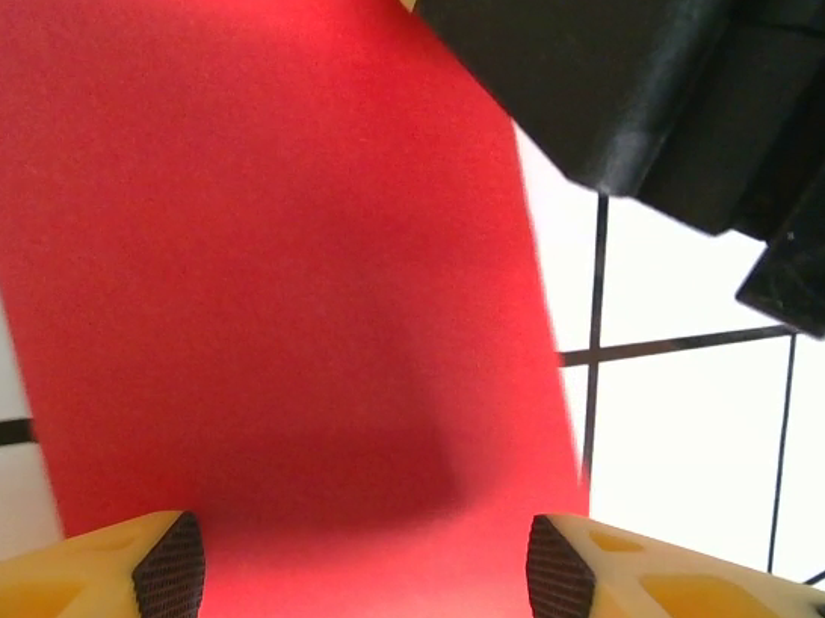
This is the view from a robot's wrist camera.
Measured from the fingertips, the strip located at (268, 257) is 2in away.
